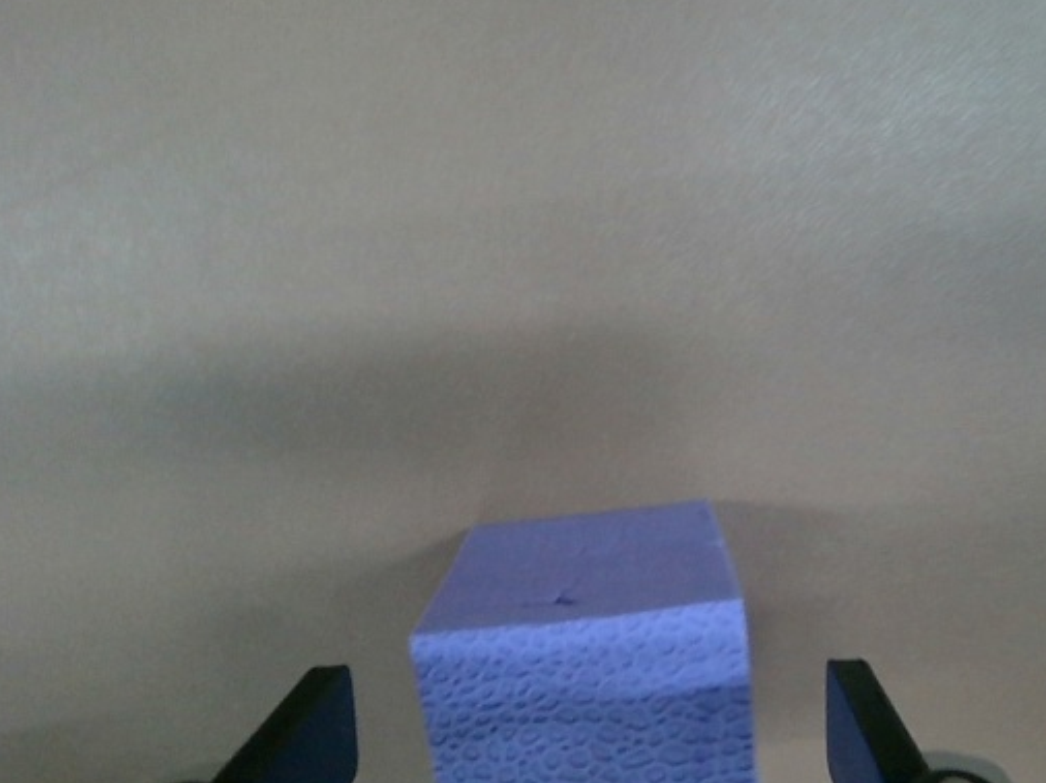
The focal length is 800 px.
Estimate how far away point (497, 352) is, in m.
0.19
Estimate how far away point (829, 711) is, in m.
0.15
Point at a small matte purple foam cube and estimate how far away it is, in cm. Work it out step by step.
Position in the image: (581, 649)
Endpoints: (426, 717), (749, 687)
Apparent size = √((749 - 426)² + (717 - 687)²) = 324 px
Physical size ≈ 5.8 cm
Depth = focal length · physical size / apparent size = 800 · 5.8 / 324 = 14.3 cm
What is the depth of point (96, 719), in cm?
20.3
